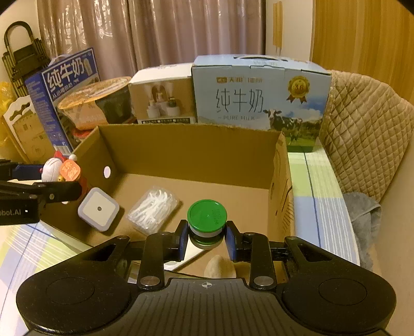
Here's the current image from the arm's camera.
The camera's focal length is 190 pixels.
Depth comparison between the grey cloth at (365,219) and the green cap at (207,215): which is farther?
grey cloth
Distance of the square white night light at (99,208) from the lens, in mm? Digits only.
295
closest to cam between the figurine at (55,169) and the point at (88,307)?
point at (88,307)
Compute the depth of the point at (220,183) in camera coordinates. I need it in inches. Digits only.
14.4
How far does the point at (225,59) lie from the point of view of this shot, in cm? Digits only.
32.5
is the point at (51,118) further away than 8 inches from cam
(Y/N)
Y
